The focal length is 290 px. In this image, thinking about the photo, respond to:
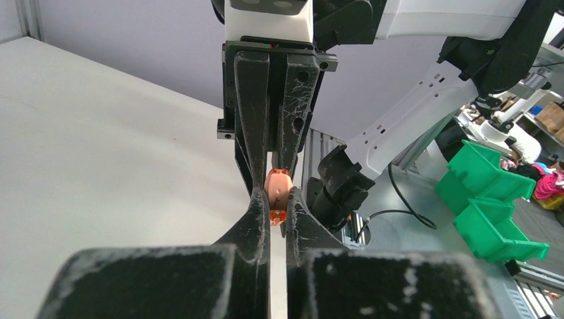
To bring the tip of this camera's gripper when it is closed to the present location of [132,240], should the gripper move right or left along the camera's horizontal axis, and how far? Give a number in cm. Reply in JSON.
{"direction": "left", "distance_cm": 20.8}

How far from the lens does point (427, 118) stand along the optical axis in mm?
408

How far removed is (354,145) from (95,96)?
20.95 inches

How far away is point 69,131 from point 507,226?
3.191 ft

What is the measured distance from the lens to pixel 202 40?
684 mm

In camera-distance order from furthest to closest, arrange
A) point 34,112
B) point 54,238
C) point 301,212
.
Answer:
point 34,112, point 54,238, point 301,212

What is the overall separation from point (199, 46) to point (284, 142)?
23.47 inches

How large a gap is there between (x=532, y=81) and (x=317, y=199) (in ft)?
2.22

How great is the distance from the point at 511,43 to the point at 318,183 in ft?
1.29

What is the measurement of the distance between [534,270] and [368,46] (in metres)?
0.64

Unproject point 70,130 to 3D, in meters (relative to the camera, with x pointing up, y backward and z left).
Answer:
(0.053, -0.498, 0.376)

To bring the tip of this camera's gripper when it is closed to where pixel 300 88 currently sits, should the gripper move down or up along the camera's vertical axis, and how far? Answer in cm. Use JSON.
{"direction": "up", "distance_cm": 6.6}

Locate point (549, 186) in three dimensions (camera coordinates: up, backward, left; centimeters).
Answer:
(-25.5, -277.6, -261.0)

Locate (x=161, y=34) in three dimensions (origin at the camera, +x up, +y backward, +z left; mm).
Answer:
(302, -683, 292)

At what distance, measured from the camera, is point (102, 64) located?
680 mm

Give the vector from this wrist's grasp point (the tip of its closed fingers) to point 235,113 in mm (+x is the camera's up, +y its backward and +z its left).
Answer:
(52, -58, 34)

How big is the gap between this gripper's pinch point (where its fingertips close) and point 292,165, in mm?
57

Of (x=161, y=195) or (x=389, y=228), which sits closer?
(x=161, y=195)

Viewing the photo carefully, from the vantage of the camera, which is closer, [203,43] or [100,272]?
[100,272]

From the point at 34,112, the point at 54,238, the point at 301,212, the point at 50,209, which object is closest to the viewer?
the point at 301,212

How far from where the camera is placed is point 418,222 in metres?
0.66

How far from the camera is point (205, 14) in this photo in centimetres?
65.1

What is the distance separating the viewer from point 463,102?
0.39 m

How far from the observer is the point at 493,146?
3.782 ft

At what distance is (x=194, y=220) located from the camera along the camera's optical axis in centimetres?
45.3

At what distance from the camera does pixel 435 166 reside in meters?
0.82
